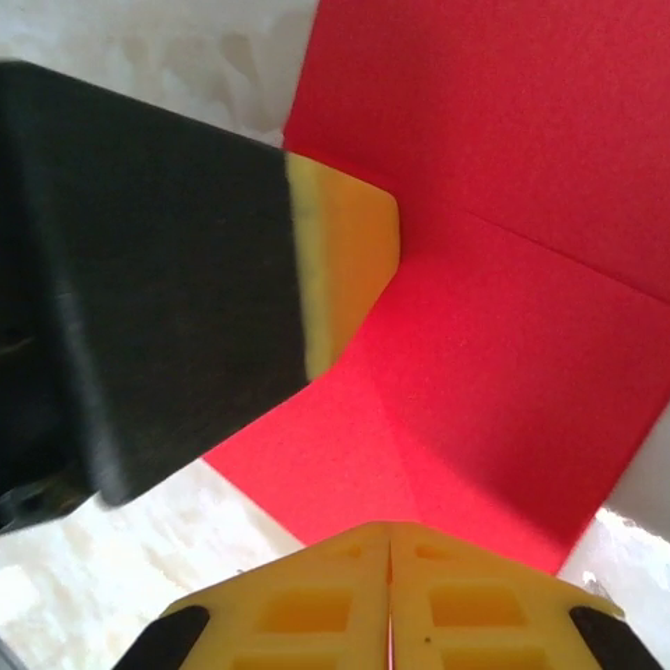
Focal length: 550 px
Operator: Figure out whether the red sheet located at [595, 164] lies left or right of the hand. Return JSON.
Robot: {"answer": "right"}
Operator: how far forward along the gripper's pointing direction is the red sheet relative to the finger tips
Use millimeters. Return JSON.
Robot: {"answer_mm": 27}
